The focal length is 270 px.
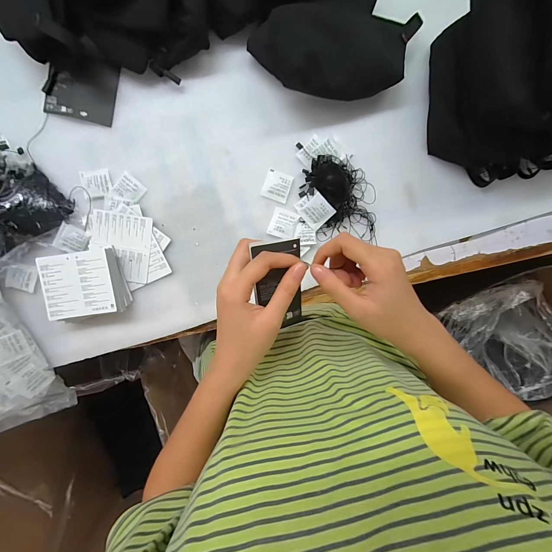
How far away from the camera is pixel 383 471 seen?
0.18 meters

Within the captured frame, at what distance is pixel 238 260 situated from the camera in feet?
0.84

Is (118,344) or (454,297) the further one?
(454,297)

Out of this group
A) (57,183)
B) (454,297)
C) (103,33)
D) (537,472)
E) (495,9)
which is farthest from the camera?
(454,297)

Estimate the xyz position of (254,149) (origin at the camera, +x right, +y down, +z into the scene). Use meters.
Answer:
(-0.032, -0.191, 0.408)

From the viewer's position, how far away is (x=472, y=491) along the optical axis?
0.538 feet

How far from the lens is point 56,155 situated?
0.41m

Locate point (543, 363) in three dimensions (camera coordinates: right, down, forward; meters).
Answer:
(0.766, 0.250, 0.779)

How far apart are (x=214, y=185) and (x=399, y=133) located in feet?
0.95

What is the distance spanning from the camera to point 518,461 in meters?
0.19

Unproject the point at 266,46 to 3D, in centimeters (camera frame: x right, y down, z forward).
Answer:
(-1.3, -30.4, 35.9)

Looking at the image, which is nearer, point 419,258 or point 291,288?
point 291,288

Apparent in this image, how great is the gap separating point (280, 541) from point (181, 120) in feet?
1.59

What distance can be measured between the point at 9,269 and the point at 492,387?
0.66m

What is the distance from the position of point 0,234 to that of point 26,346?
165 millimetres

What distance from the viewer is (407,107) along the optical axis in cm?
40.6

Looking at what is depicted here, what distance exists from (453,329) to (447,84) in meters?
0.57

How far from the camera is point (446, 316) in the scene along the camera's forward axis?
28.65 inches

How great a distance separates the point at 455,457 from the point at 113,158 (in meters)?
0.52

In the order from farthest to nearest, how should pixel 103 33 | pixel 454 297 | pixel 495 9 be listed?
pixel 454 297 → pixel 103 33 → pixel 495 9

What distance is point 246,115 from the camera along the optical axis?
404 millimetres

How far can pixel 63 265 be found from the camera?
0.38 meters

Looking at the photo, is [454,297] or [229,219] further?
[454,297]
